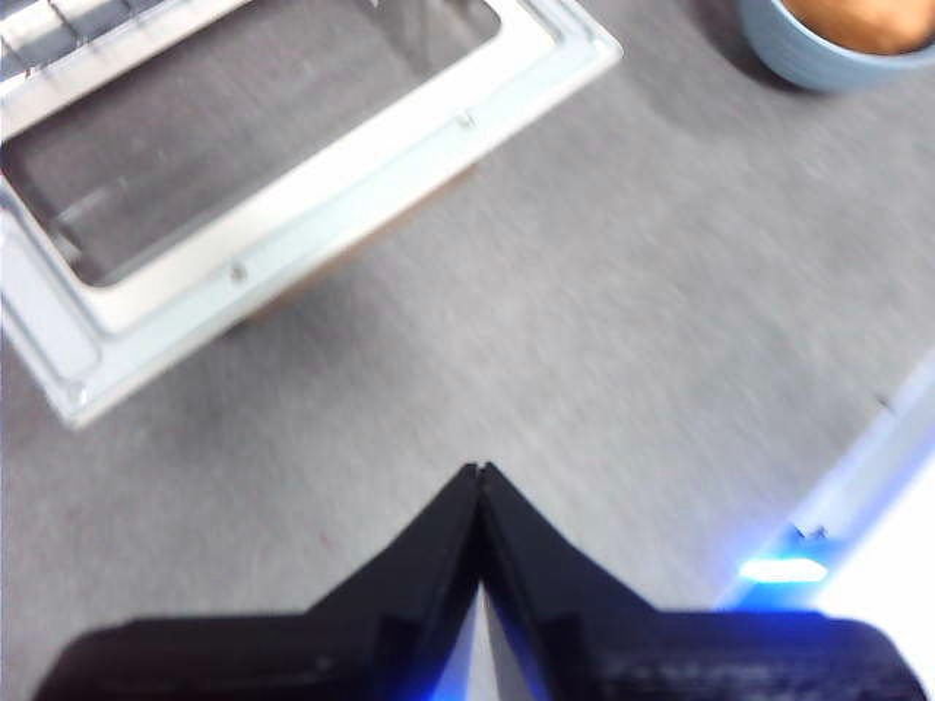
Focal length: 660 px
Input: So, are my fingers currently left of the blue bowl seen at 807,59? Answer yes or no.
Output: yes
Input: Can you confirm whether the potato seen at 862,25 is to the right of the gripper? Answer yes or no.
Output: yes
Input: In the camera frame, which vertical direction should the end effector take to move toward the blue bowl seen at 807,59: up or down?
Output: up
